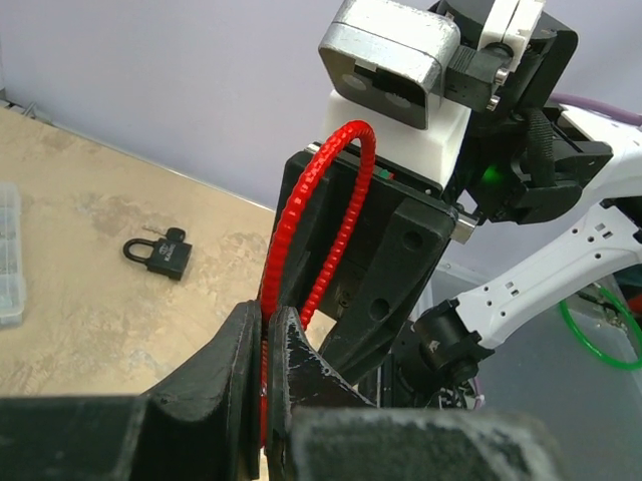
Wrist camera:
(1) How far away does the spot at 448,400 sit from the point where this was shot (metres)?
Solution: ~0.609 meters.
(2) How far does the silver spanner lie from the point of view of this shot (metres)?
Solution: I don't see a silver spanner.
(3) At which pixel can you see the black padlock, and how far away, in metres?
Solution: 161,252, 0.579 meters
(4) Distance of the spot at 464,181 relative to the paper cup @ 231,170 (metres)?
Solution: I don't see any paper cup in this image.
